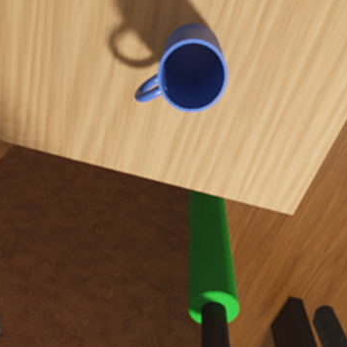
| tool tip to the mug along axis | 38.6 centimeters. |
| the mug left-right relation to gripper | Right. |
